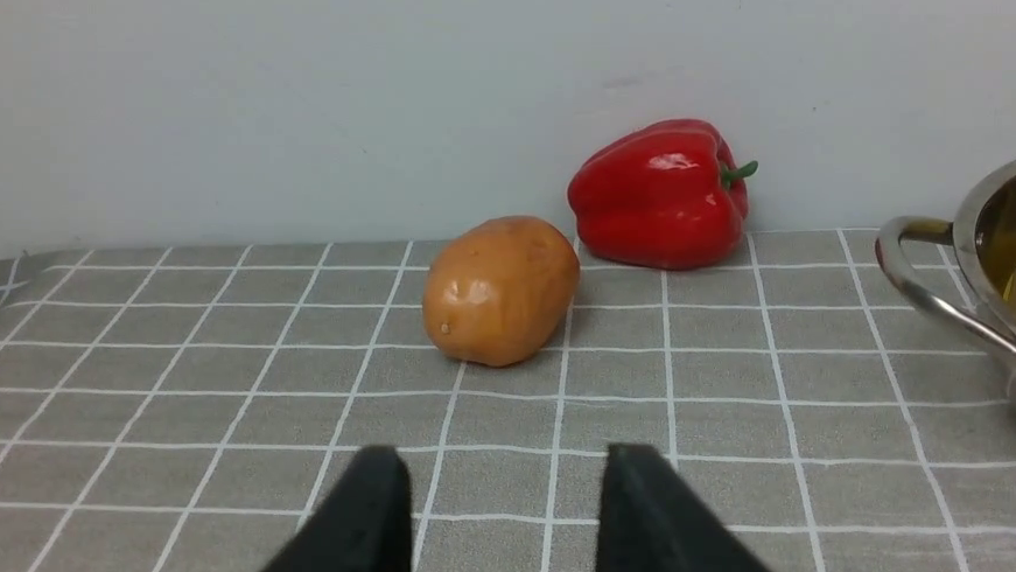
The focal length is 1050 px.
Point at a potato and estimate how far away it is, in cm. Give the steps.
Position in the image: (499, 292)
Opposite edges: (427, 274), (571, 303)
Span in pixels = sqrt((571 - 427)^2 + (303 - 274)^2) = 147 px
Real span ≈ 6.8 cm
Distance = focal length * real span / span in pixels = 1050 * 6.8 / 147 = 48.6 cm
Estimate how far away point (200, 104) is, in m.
0.590
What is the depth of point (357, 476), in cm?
10.5
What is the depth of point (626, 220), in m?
0.542
